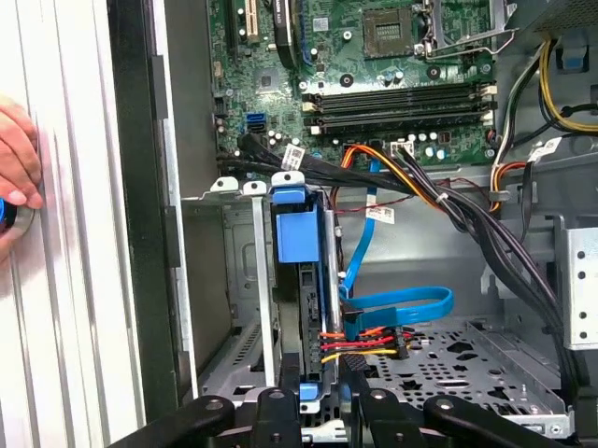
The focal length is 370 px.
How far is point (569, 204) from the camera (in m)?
0.229
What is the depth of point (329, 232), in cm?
20.6
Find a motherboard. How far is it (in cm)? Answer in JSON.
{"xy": [374, 55], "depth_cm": 32.3}
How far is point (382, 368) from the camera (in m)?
0.273
